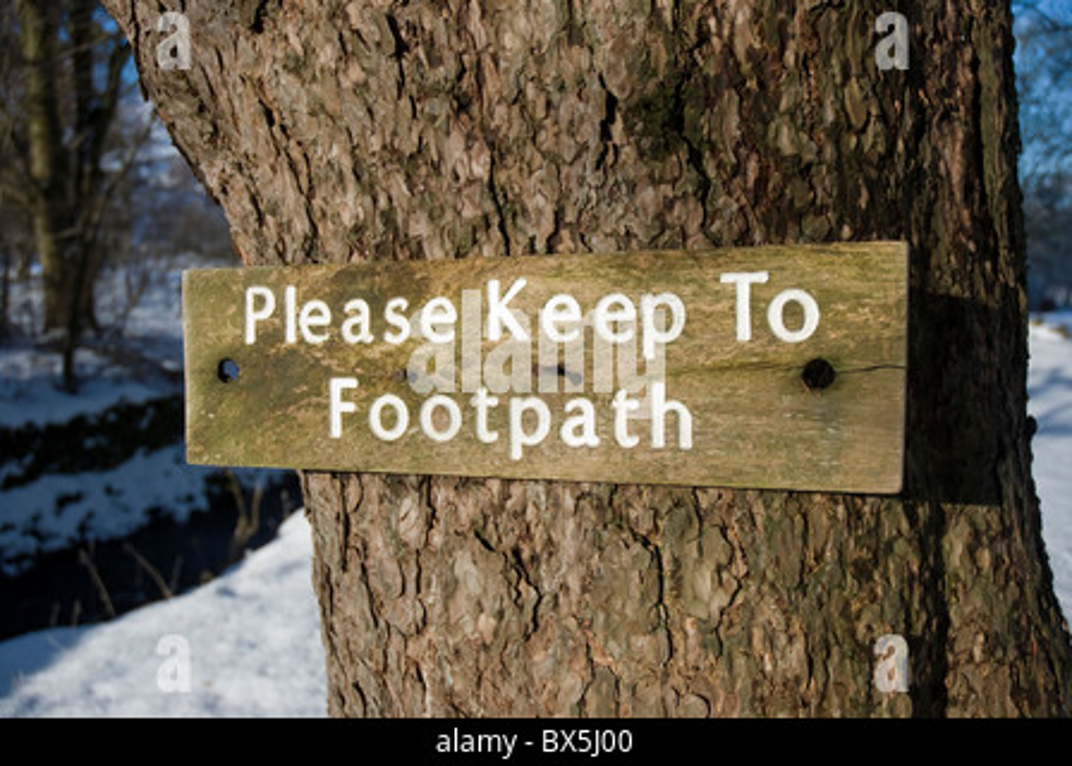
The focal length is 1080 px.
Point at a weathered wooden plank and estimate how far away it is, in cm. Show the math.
Pixel: (573, 379)
Opposite edges: (192, 365), (903, 365)
Size in the image = 903 - 192 = 711 px
Real size ~ 49.0 cm
Depth = focal length * real size / size in the image = 1080 * 49.0 / 711 = 74.4 cm
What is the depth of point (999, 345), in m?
0.84
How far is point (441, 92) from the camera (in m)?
0.77
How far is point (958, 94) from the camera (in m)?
0.81
